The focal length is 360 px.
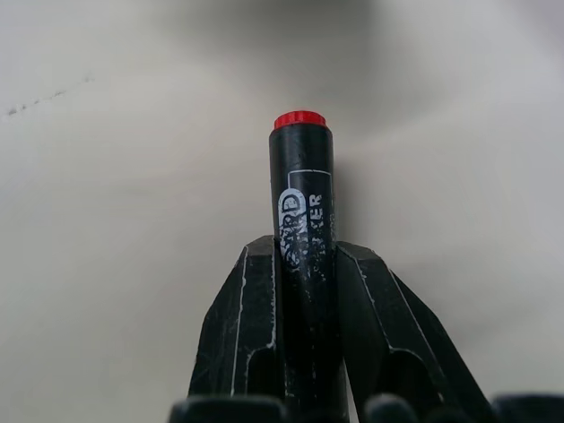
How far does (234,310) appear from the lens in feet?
0.212

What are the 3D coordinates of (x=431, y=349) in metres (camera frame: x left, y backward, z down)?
(-0.026, -0.061, 0.024)

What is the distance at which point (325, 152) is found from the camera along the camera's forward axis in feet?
0.316

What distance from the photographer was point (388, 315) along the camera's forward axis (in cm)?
6.4

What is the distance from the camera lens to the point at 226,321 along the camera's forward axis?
63 mm

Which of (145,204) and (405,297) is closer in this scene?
(405,297)

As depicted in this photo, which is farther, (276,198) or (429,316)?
(276,198)

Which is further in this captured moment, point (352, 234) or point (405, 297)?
point (352, 234)

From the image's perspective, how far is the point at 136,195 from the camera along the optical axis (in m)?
0.117

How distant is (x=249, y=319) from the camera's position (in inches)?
2.43

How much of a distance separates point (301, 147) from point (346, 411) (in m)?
0.066

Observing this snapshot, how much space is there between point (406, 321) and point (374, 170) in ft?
0.238

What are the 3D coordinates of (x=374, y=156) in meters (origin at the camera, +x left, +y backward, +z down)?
(-0.034, -0.129, -0.020)

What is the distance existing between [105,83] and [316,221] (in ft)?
0.325

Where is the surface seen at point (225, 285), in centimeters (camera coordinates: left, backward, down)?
(1.2, -7.3, 1.5)

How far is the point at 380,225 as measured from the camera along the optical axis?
12.1cm

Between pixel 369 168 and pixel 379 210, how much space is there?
0.016 metres

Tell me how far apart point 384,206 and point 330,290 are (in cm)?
4.8

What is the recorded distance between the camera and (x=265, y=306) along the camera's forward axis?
64 millimetres

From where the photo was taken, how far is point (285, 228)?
0.091m
